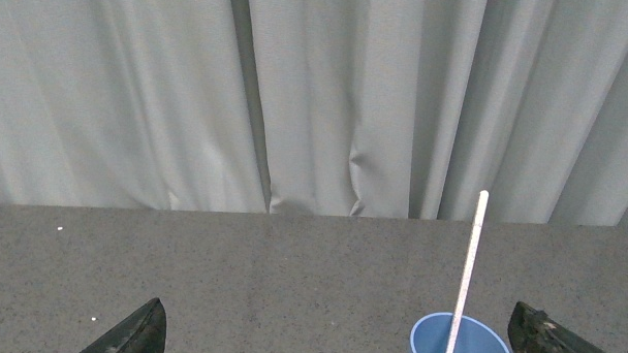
Query: Estimate the left/right move needed to align the gripper with the chopstick at pixel (467, 275). Report lengths in inches. Leave out the unit. Use signs: + is right.
Result: 4.8
